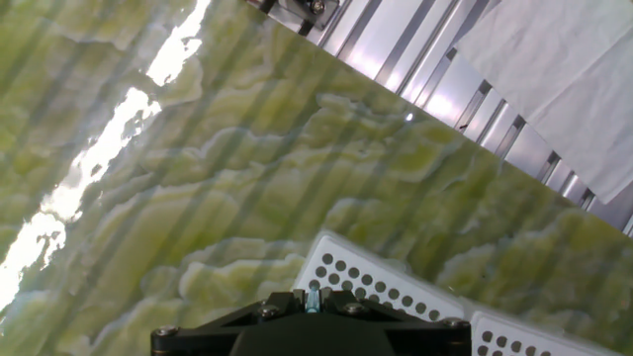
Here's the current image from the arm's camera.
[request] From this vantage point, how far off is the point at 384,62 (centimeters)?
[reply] 38.8
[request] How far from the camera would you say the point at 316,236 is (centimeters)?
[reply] 37.7
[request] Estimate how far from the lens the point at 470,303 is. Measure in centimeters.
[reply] 34.7
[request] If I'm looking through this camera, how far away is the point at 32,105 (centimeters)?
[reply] 39.3
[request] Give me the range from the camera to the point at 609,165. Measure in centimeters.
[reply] 37.6
